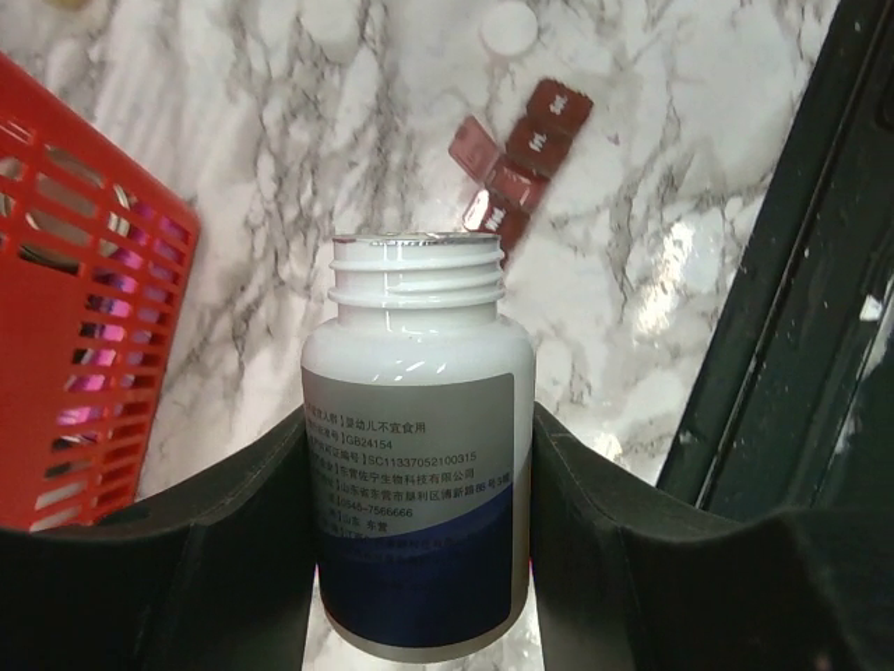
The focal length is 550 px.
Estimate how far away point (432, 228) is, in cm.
38.2
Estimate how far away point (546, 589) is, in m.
0.108
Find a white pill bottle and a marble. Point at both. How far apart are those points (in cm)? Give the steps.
White pill bottle: pixel (416, 380), depth ≈ 9.6 cm
Marble: pixel (299, 119), depth ≈ 39.1 cm
Difference in the image plane ≈ 19.6 cm
Depth difference = 39.1 - 9.6 = 29.5 cm
Distance = √(difference in the image plane² + depth difference²) = √(19.6² + 29.5²) = 35.4 cm
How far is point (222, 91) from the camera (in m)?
0.396
